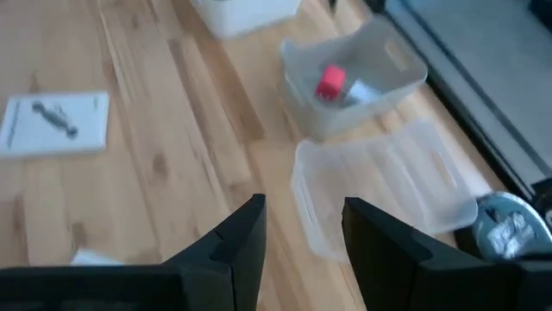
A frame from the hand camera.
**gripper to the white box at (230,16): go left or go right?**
left

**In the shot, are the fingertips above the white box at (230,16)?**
no

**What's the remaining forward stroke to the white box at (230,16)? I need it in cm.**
40.5

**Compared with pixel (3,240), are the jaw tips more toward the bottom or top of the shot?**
top

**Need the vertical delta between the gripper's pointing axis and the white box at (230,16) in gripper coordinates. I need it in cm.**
up 10.8

